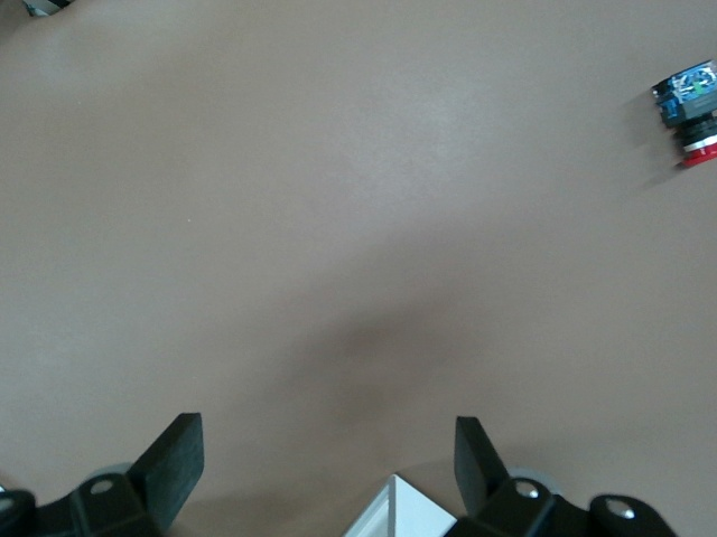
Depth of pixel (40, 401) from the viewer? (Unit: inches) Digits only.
18.8
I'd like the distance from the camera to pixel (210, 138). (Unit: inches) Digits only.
16.5
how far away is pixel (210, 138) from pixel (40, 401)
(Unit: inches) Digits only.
13.8
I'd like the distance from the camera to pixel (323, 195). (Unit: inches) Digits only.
16.5
